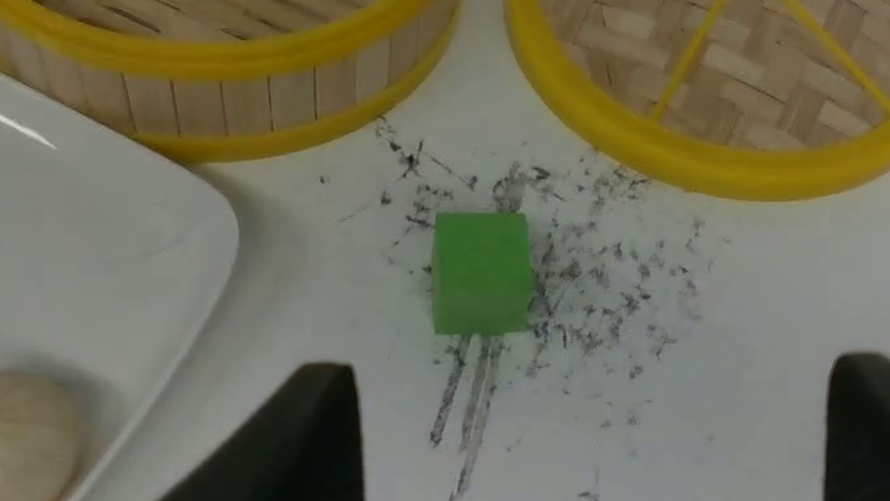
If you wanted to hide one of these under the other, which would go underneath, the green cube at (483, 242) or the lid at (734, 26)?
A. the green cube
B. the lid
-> A
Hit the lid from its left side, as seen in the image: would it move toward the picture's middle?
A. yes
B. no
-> B
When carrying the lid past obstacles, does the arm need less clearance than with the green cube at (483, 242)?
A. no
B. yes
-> A
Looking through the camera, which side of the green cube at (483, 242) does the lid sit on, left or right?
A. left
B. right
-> B
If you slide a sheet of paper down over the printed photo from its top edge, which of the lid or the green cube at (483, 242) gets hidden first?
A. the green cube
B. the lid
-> B
